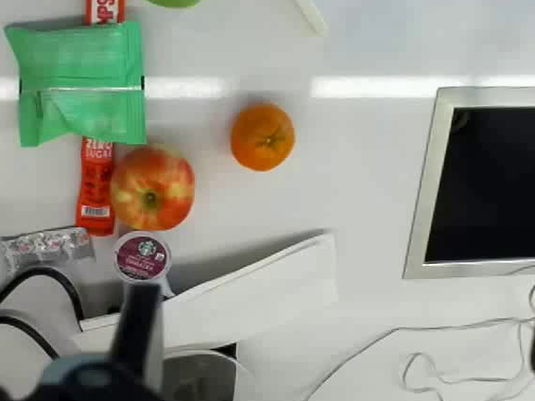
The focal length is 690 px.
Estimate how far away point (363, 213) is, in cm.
62.8
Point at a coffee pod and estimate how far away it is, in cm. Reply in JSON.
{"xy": [140, 257], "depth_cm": 56.2}
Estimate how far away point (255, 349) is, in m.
0.678
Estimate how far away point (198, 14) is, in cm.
52.8
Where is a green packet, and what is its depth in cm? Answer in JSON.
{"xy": [82, 86], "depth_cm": 51.0}
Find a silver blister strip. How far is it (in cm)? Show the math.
Location: (47, 248)
Edge pixels: (1, 256), (93, 240)
Span in the image = √((93 - 1)² + (256 - 240)²) = 93 px
True span ≈ 7.9 cm
Depth = focal length · true span / span in the image = 690 · 7.9 / 93 = 58.6 cm
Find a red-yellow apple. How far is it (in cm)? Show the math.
Location: (154, 187)
Edge pixels: (153, 146), (153, 231)
Span in the image = 231 - 146 = 85 px
True span ≈ 6.6 cm
Depth = focal length · true span / span in the image = 690 · 6.6 / 85 = 53.6 cm
